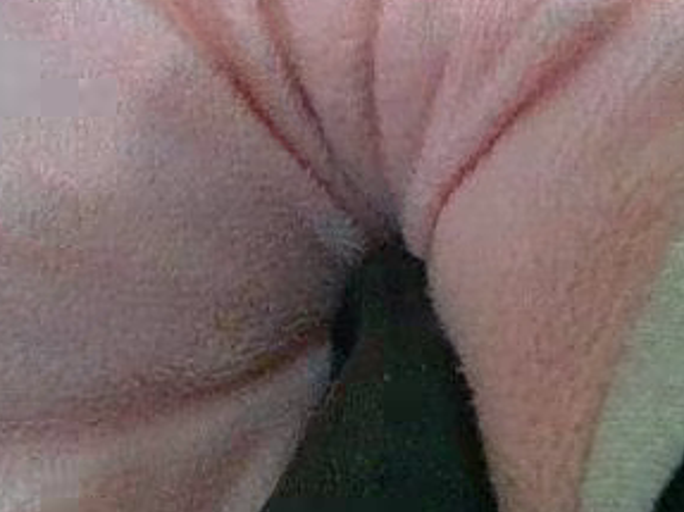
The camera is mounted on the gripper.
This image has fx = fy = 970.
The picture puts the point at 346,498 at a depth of 61 mm.
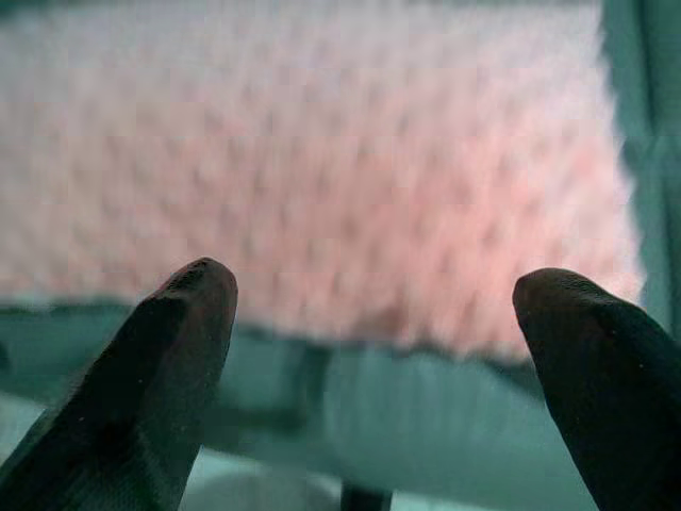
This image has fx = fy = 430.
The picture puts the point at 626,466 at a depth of 68 mm.
